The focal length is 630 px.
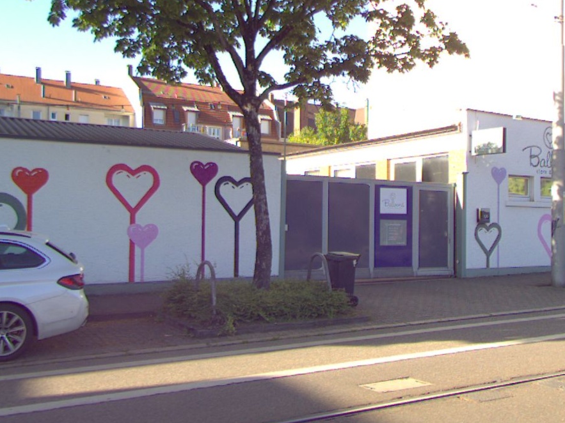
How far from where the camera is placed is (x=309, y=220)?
14.2 meters

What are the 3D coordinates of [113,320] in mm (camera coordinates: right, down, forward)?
(-2585, 1604, 9606)

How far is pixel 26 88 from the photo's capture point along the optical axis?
67849 millimetres

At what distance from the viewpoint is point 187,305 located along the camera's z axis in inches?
371

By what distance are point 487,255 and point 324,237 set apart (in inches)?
206

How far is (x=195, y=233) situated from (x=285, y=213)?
2341 mm

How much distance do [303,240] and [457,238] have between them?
4.58 m

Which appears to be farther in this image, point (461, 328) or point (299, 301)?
point (299, 301)

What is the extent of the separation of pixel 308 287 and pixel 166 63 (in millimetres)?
4636

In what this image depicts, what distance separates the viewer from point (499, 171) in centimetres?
1714

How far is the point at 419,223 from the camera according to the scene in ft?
52.5

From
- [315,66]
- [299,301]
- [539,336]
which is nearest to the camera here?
[539,336]

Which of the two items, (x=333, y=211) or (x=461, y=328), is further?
(x=333, y=211)

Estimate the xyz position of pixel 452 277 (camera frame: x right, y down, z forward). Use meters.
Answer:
(4.13, 1.55, 15.45)

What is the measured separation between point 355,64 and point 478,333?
4.57 meters

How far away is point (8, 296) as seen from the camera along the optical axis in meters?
7.26

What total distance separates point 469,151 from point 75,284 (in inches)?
459

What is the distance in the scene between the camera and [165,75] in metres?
11.4

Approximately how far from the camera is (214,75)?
34.5 ft

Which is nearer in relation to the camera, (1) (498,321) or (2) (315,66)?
(1) (498,321)

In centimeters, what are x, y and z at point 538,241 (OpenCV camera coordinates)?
(727, 81, 1805)

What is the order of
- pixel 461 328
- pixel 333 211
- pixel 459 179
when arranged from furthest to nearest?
pixel 459 179 > pixel 333 211 > pixel 461 328

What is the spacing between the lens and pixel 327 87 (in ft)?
40.2
